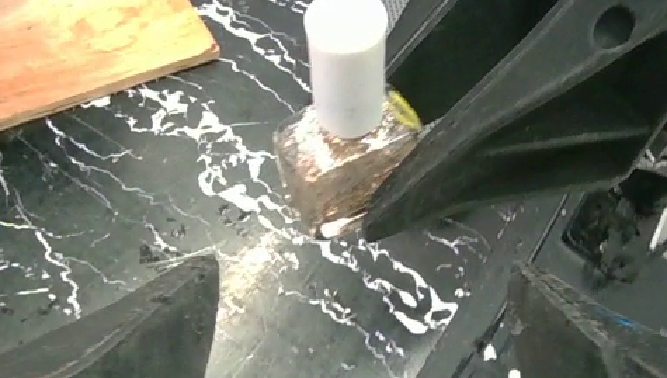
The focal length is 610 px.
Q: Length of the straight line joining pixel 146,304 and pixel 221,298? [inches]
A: About 12.5 inches.
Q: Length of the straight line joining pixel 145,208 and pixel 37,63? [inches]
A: About 5.6 inches.
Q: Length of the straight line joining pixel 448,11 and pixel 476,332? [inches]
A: About 13.7 inches.
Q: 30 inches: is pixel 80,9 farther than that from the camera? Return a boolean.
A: false
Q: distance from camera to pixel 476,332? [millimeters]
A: That's 450 millimeters.
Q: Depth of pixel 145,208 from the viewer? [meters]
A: 0.441 meters from the camera.
